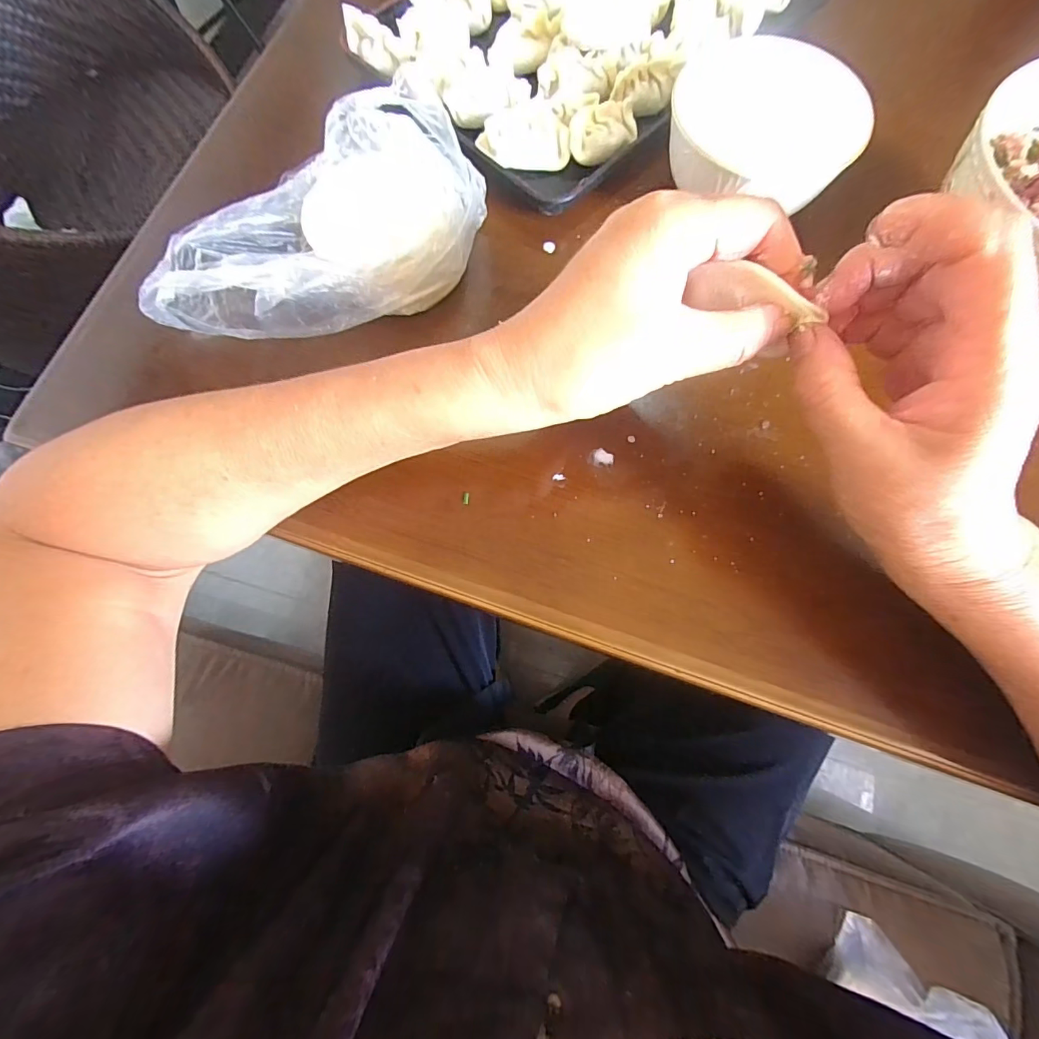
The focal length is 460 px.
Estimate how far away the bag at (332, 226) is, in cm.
25.8
